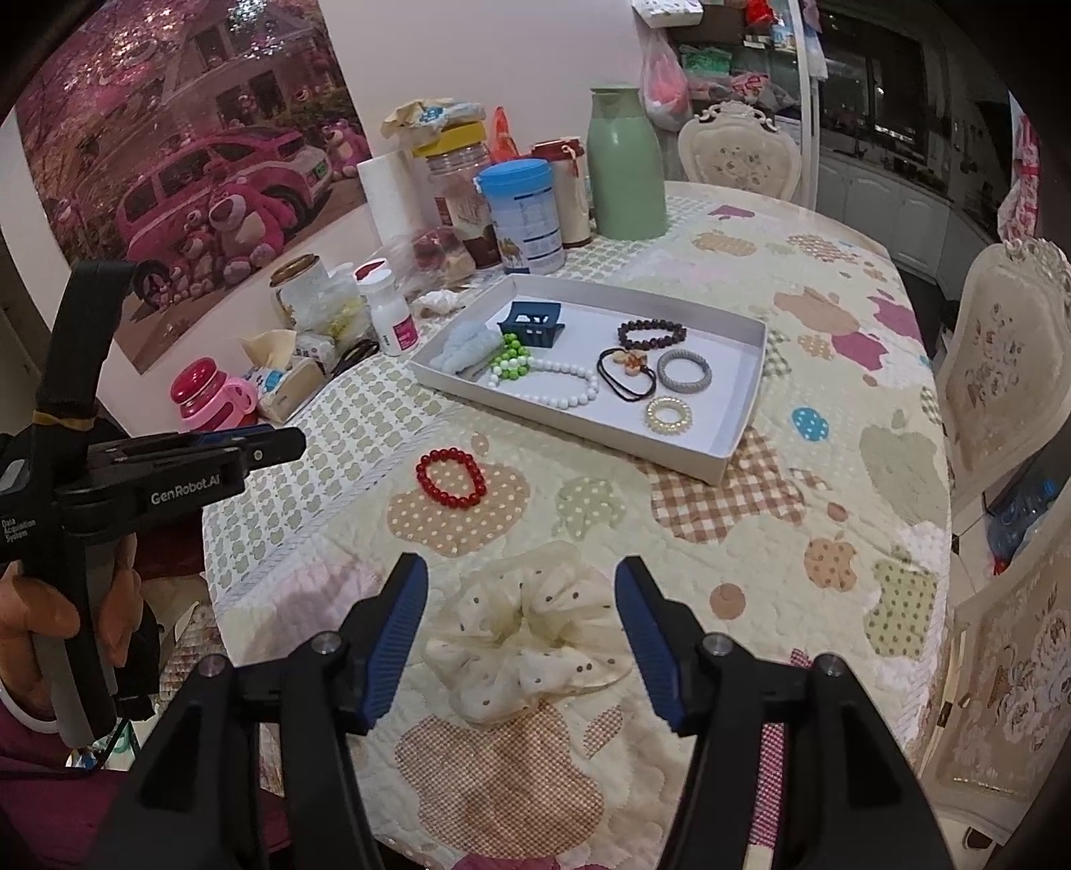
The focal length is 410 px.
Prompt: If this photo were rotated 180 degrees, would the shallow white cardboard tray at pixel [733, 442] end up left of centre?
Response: yes

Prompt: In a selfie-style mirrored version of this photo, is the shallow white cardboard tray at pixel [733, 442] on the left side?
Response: yes

